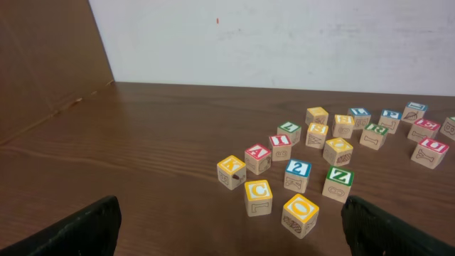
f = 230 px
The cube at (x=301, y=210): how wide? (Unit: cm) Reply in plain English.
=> That'd be about 4.0 centimeters.
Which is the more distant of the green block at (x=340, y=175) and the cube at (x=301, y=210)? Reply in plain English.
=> The farther one is the green block.
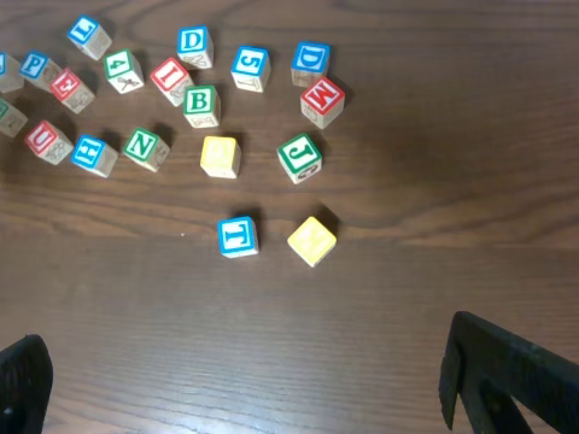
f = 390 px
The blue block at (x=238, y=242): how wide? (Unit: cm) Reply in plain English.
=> That'd be about 3.4 centimeters.
